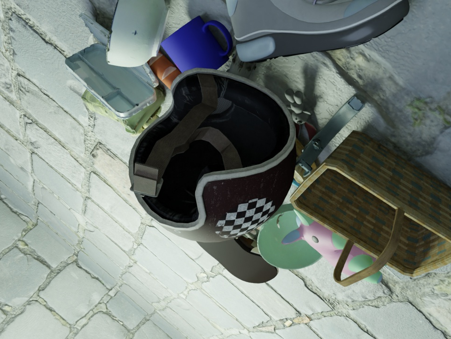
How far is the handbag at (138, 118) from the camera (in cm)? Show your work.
Edges: (82, 101), (166, 96)
True size ≈ 18.3 cm
Apparent size = √((166 − 82)² + (101 − 96)²) = 84 px
Focal length ≈ 430 px
Depth = focal length × true size ÷ apparent size = 430 × 18.3 ÷ 84 = 93.7 cm
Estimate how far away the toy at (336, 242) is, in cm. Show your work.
Edges: (287, 234), (381, 279)
True size ≈ 19.9 cm
Apparent size = √((381 − 287)² + (279 − 234)²) = 104 px
Depth = focal length × true size ÷ apparent size = 430 × 19.9 ÷ 104 = 82.3 cm
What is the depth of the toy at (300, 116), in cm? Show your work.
Edges: (290, 88), (308, 142)
True size ≈ 9.5 cm
Apparent size = √((308 − 290)² + (142 − 88)²) = 57 px
Depth = focal length × true size ÷ apparent size = 430 × 9.5 ÷ 57 = 71.7 cm
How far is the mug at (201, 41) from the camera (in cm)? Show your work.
Edges: (176, 66), (227, 28)
True size ≈ 10.4 cm
Apparent size = √((227 − 176)² + (66 − 28)²) = 64 px
Depth = focal length × true size ÷ apparent size = 430 × 10.4 ÷ 64 = 69.9 cm
